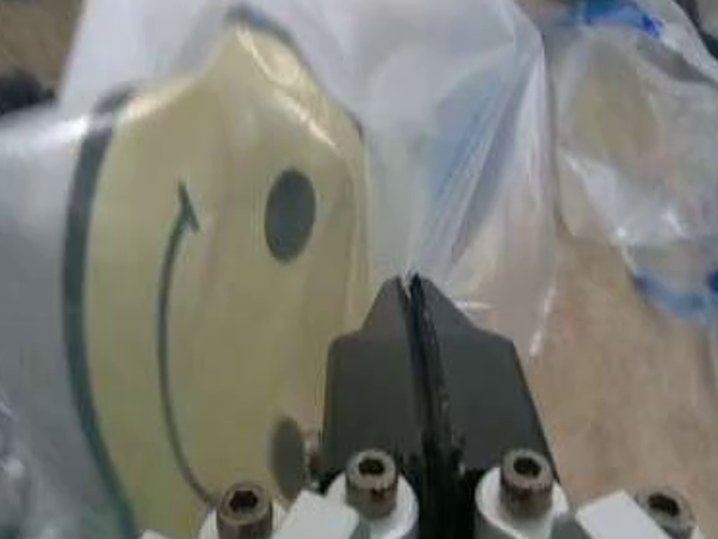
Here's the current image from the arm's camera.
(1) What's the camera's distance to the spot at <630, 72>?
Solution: Roughly 28.6 inches from the viewpoint.
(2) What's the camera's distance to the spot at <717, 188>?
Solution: Roughly 27.8 inches from the viewpoint.
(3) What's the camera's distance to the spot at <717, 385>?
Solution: Roughly 29.5 inches from the viewpoint.
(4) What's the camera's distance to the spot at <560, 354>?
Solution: Roughly 25.3 inches from the viewpoint.
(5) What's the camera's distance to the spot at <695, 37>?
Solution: Roughly 29.1 inches from the viewpoint.
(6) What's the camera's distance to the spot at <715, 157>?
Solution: Roughly 27.9 inches from the viewpoint.
